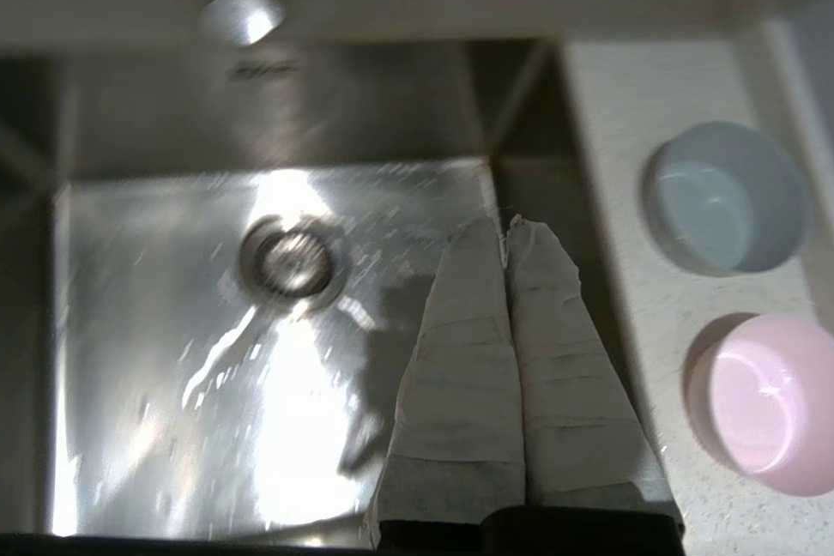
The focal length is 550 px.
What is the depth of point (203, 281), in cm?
59.4
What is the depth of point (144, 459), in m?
0.537
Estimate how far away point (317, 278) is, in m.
0.615
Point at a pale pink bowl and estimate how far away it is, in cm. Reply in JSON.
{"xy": [787, 404], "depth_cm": 41.9}
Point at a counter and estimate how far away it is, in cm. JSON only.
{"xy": [651, 323], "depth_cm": 42.2}
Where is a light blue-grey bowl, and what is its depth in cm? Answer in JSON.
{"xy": [722, 197], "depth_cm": 46.2}
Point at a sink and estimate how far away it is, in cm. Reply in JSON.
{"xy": [152, 444], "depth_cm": 54.2}
